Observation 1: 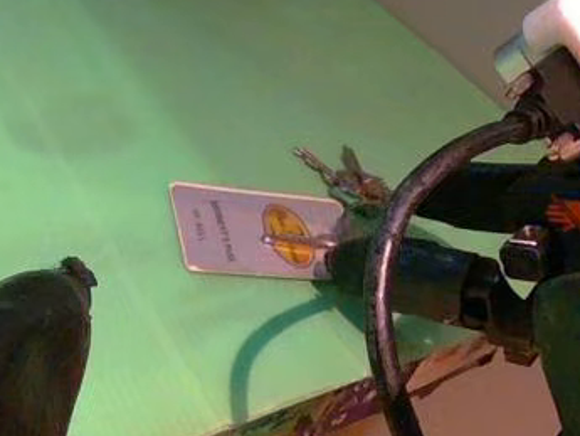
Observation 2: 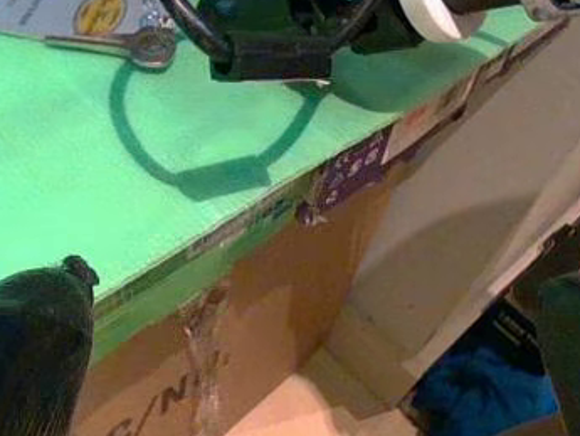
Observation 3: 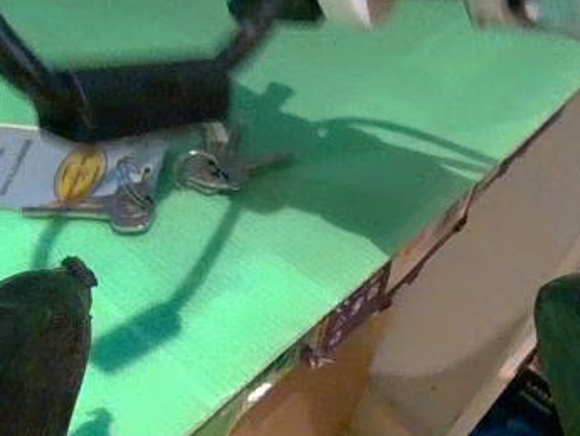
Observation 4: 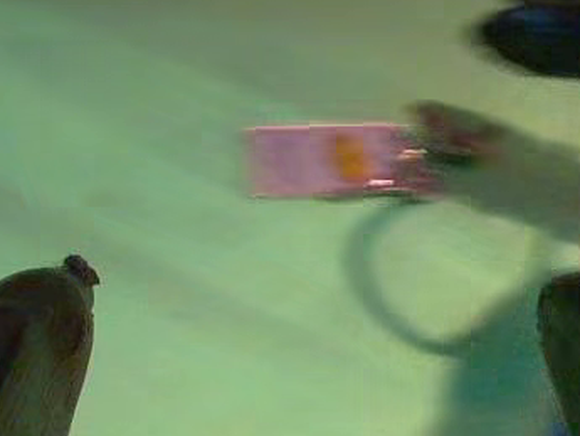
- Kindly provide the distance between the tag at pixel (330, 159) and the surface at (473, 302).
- 10.3 cm
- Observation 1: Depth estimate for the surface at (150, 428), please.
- 21.2 cm
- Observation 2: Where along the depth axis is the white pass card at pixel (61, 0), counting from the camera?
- 31.6 cm
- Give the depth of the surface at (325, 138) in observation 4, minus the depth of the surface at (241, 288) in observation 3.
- 8.3 cm
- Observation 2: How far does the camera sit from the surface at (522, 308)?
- 88.8 cm
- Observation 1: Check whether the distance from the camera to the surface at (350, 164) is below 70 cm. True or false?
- true
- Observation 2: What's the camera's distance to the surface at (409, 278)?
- 80.6 cm
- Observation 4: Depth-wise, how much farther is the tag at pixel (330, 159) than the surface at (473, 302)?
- 5.5 cm
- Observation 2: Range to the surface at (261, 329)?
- 64.9 cm
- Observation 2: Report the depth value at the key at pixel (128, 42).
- 30.1 cm
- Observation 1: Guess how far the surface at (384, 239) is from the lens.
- 15.5 cm
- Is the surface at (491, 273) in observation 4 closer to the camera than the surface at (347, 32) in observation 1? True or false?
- true
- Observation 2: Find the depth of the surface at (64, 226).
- 24.1 cm
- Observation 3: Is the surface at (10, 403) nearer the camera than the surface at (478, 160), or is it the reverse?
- the surface at (10, 403)
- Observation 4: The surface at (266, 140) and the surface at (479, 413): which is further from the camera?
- the surface at (266, 140)
